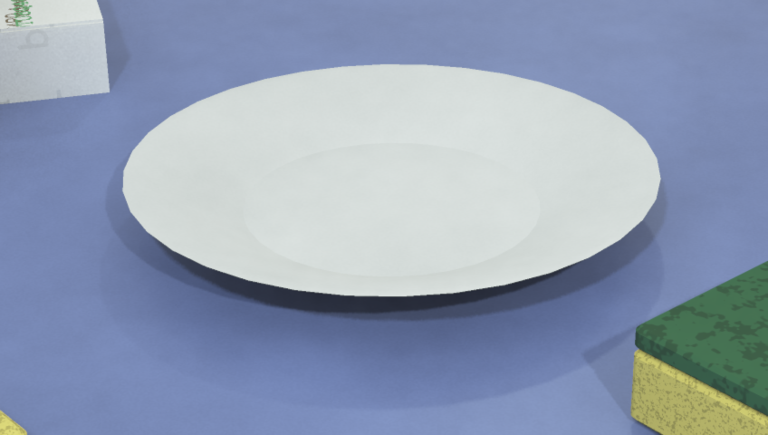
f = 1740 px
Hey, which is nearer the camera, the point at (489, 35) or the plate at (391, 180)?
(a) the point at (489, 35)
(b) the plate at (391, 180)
(b) the plate at (391, 180)
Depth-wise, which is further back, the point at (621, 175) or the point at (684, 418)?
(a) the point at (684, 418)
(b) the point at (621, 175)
(b) the point at (621, 175)
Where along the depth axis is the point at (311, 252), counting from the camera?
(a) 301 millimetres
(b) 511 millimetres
(b) 511 millimetres
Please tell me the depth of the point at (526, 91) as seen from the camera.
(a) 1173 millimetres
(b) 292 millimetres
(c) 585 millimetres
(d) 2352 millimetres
(c) 585 millimetres
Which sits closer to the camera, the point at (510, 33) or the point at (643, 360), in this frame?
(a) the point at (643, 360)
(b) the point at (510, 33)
(a) the point at (643, 360)
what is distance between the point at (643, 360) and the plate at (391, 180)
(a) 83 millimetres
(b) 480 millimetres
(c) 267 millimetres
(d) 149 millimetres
(d) 149 millimetres
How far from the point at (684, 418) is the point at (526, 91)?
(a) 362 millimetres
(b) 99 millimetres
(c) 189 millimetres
(c) 189 millimetres
